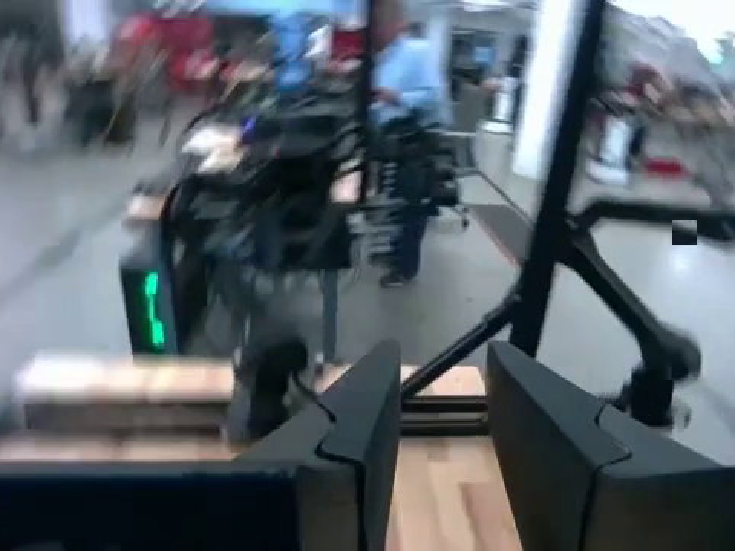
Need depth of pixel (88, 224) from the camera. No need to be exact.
about 154 inches
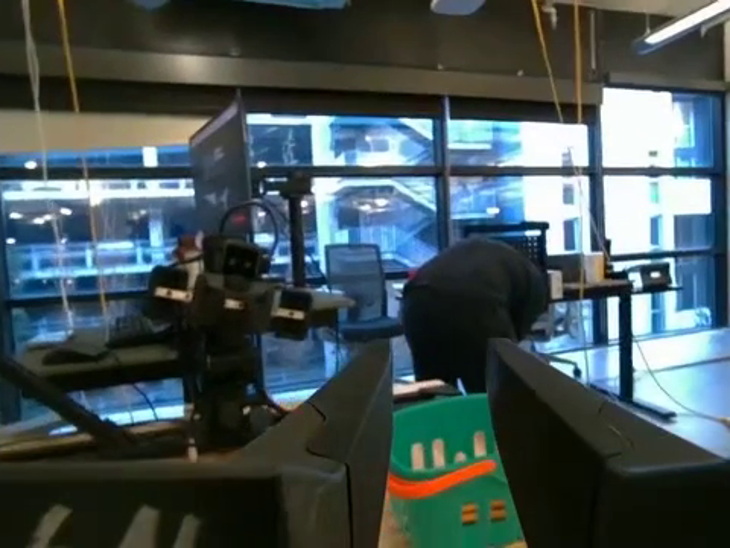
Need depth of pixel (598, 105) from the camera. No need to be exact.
about 173 inches
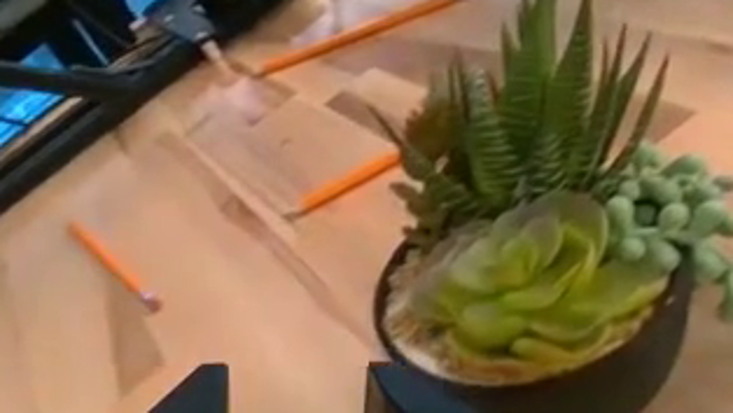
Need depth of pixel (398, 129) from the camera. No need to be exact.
about 19 inches
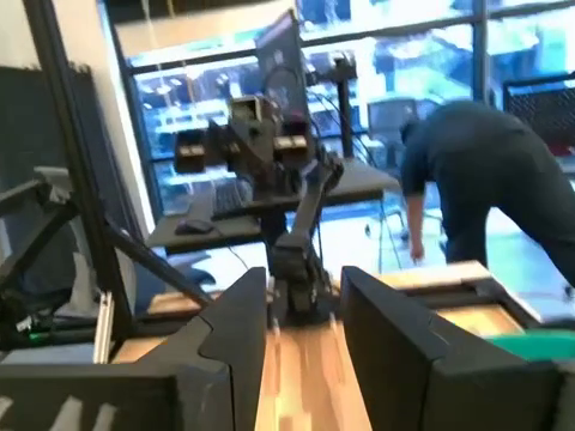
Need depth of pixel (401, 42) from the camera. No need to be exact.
about 142 inches
